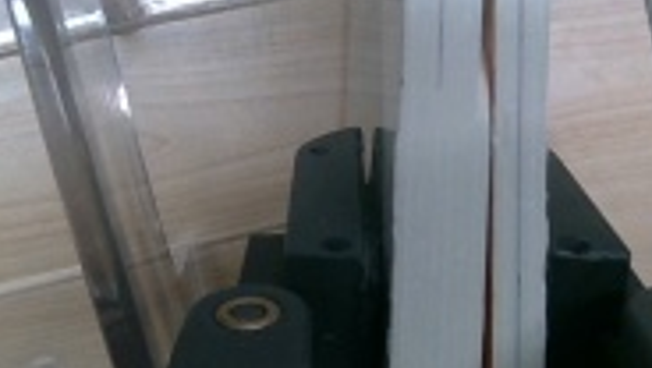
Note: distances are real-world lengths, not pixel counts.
distance pixel (614, 253) and pixel (178, 161)
Answer in a sentence.
Answer:
distance from pixel (614, 253) to pixel (178, 161) is roughly 131 mm
Pixel (643, 199) from pixel (320, 79), distance? Answer in a sentence.
Answer:
Pixel (643, 199) and pixel (320, 79) are 96 mm apart.
How long would a straight line from pixel (607, 327) to pixel (299, 15) be? Answer in a sentence.
Answer:
The distance from pixel (607, 327) to pixel (299, 15) is 134 mm.
